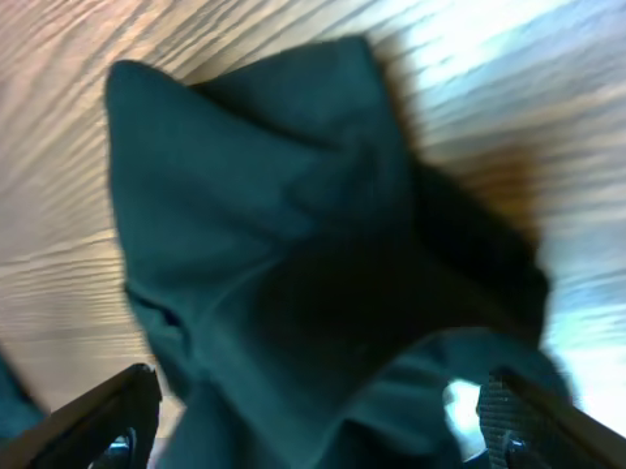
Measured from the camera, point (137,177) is 199 millimetres away.
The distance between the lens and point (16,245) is 356 millimetres.
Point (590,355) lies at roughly 191 millimetres from the camera.
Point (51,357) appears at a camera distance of 402 millimetres.
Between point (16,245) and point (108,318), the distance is 106 millimetres.
